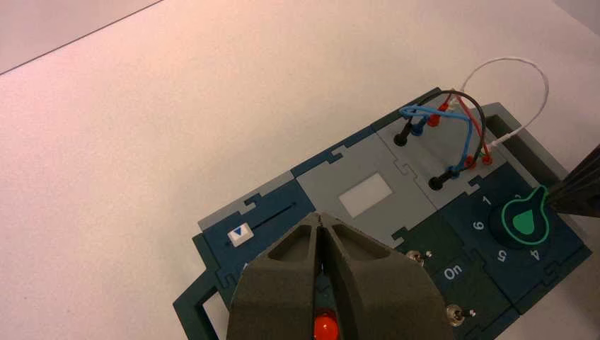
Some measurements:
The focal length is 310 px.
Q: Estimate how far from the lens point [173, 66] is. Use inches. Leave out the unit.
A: 17.5
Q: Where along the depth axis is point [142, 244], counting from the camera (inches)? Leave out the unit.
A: 13.8
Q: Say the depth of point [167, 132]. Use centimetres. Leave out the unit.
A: 40.4
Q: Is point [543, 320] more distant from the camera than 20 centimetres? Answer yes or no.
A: yes
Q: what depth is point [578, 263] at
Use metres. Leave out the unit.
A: 0.274
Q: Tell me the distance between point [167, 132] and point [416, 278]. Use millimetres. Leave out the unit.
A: 393
